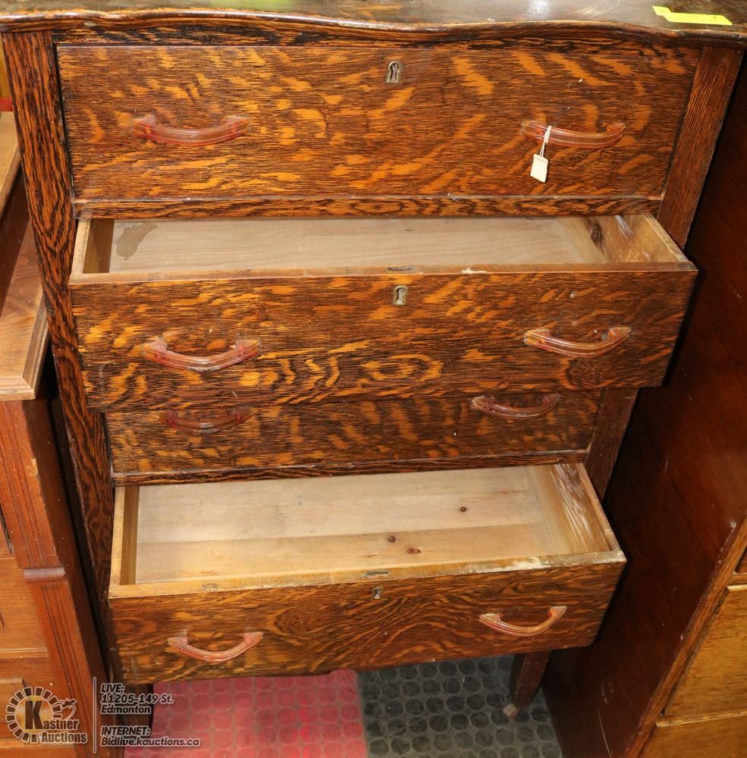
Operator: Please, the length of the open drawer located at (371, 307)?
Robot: Approximately 73 centimetres.
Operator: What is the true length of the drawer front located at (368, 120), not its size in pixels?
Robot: 70 centimetres or so.
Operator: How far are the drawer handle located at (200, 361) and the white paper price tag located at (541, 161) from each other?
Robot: Around 46 centimetres, point to point.
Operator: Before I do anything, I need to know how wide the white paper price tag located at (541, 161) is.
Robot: Just about 2 centimetres.
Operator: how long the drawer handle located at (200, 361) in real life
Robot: That's around 13 centimetres.
